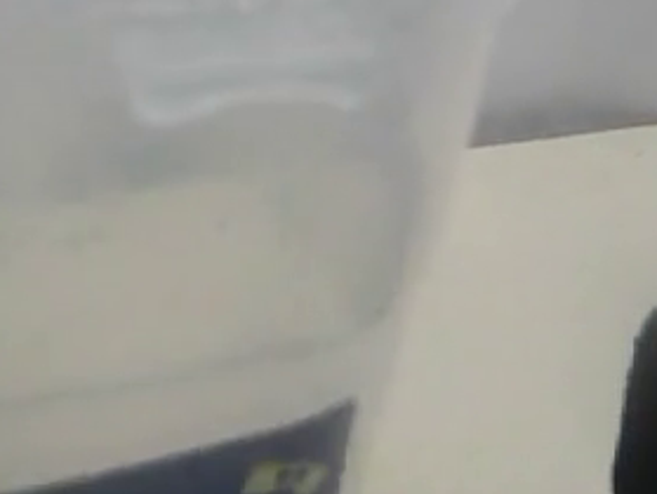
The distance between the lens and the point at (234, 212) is thirteen inches.
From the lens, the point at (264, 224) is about thirteen inches away.
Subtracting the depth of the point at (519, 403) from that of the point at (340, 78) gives two inches.
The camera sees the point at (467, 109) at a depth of fifteen inches.
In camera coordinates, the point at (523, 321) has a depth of twelve inches.
